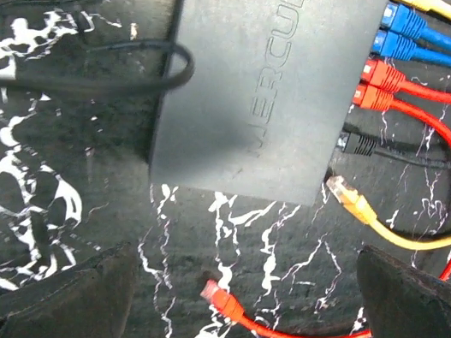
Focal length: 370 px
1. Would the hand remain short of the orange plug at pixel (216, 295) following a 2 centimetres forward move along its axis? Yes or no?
Yes.
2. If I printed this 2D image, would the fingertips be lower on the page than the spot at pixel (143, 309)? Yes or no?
No.
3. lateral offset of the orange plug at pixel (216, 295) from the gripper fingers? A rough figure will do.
2 centimetres left.
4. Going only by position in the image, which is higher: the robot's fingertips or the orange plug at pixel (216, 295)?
The robot's fingertips.
